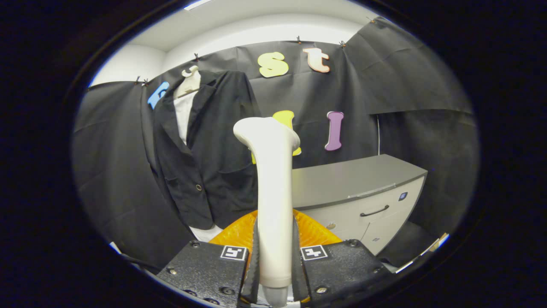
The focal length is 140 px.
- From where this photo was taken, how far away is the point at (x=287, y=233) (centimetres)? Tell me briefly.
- Close to 9.3 cm.
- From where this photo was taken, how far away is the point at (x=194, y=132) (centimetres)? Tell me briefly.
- Close to 36.8 cm.
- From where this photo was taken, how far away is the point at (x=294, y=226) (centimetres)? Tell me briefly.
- Close to 10.2 cm.
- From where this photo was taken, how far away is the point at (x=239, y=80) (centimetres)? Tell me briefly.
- Close to 37.7 cm.
